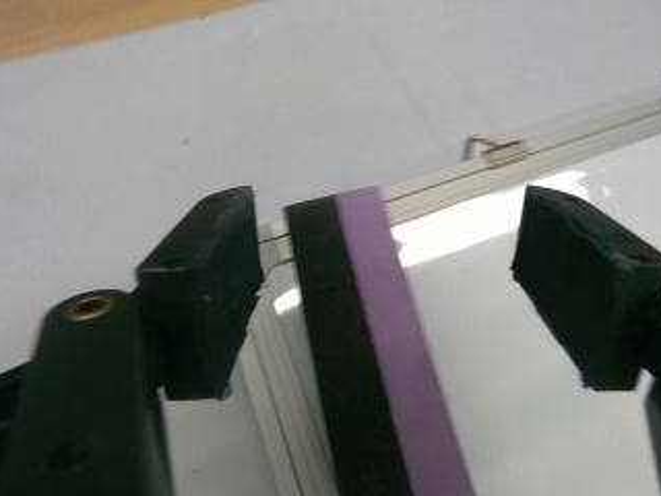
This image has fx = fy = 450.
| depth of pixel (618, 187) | 0.18 m |
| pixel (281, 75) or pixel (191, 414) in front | Pixel (191, 414) |
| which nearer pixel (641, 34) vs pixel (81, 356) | Pixel (81, 356) |
